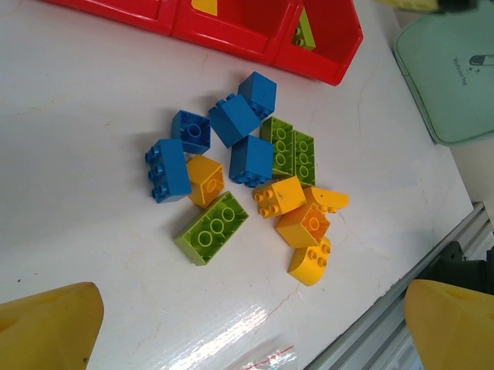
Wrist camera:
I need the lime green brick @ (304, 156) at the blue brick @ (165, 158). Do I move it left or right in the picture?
left
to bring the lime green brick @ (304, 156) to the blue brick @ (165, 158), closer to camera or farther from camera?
closer
